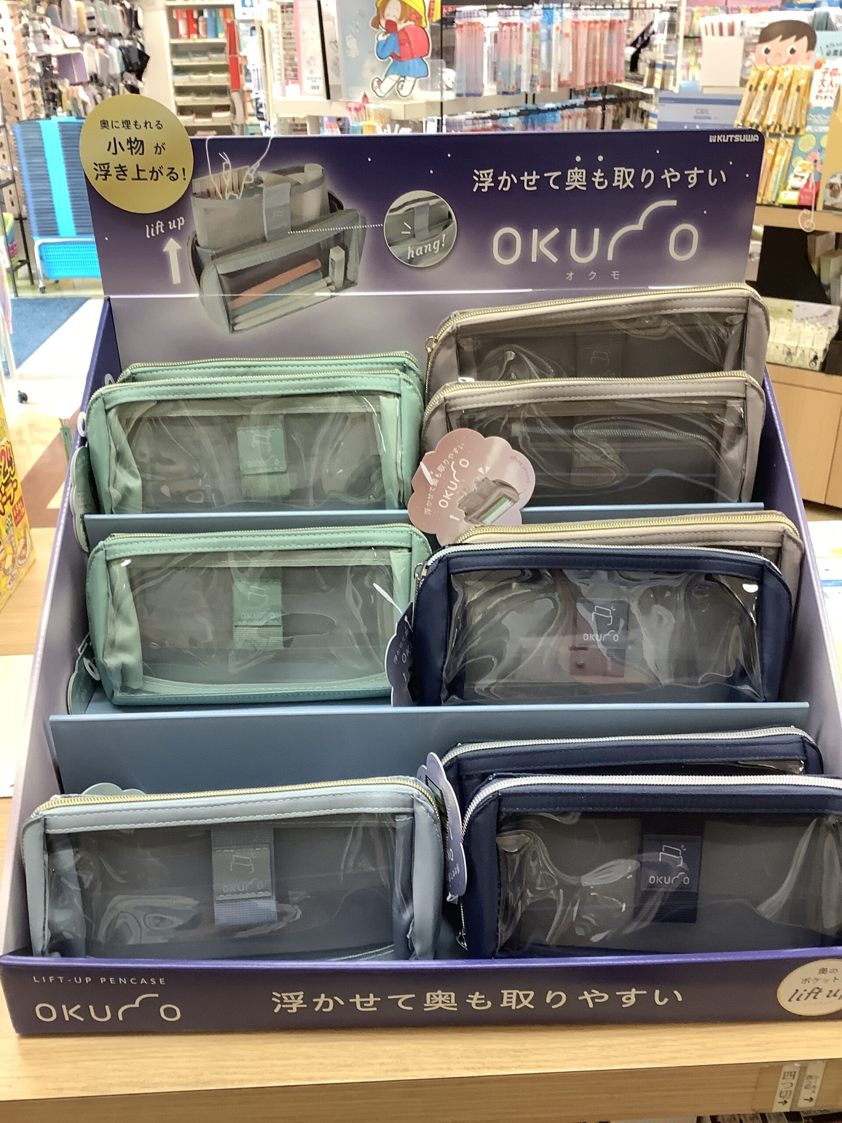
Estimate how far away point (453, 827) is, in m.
0.506
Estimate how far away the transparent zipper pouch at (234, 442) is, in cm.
60.9
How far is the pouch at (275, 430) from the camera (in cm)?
60.9
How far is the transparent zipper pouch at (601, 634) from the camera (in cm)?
54.4
